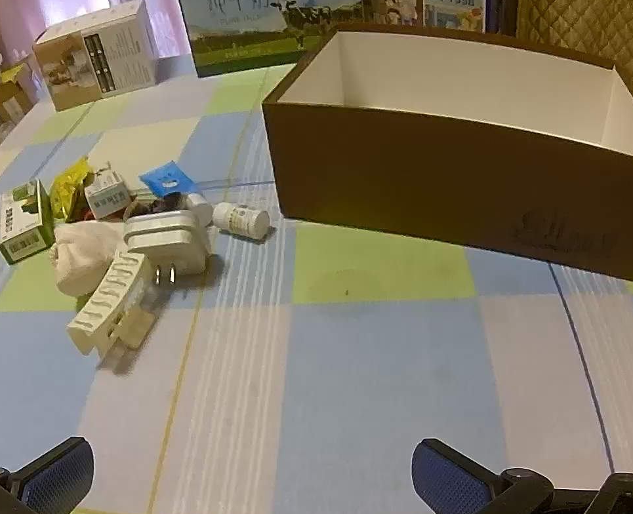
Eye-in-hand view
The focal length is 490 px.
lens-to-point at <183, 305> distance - 0.393 m
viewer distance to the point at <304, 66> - 0.468 m
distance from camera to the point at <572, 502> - 0.075 m
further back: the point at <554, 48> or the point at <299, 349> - the point at <554, 48>
